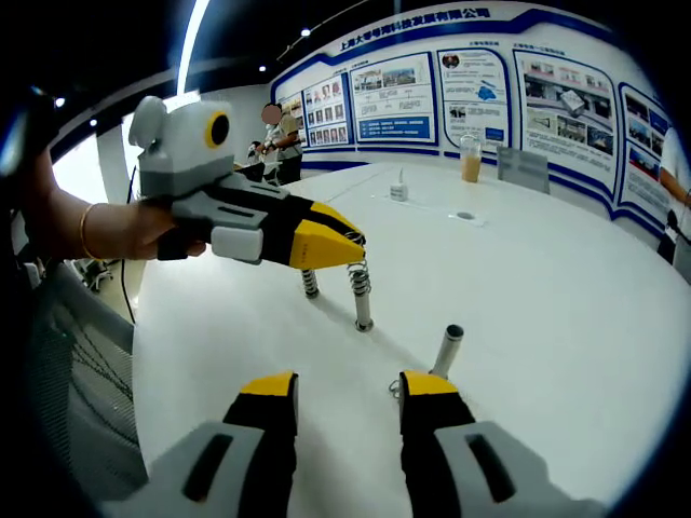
camera-to-pin at [364, 313] distance (metres) = 0.192
the spot at [308, 95] z distance from camera (metres) = 2.846
the spot at [379, 76] distance to camera (metres) = 1.902
the spot at [347, 316] depth (from camera) (metres) = 0.219
the spot at [406, 251] observed depth (metres) = 0.314
